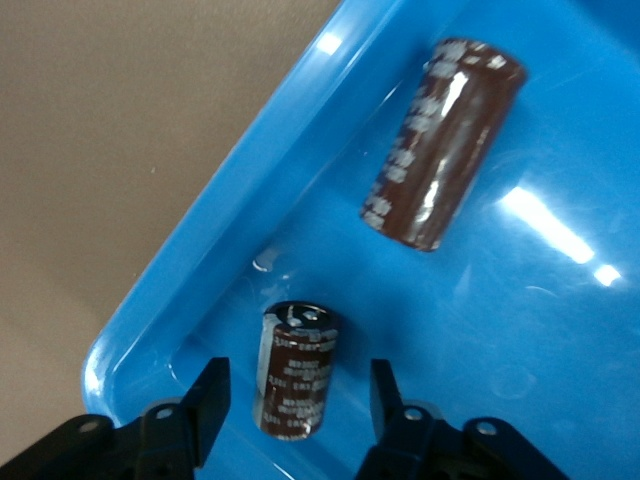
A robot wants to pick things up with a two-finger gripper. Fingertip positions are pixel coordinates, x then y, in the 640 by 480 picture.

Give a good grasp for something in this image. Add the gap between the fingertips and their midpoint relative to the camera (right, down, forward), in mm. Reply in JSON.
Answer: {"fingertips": [[366, 122], [503, 182]], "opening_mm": 52, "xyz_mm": [39, -32, 134]}

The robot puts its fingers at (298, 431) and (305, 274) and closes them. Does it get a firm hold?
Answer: Yes

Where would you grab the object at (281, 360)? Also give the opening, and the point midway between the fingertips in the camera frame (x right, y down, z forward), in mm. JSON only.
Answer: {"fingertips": [[243, 344], [362, 371]], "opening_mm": 51, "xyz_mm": [-9, 47, 161]}

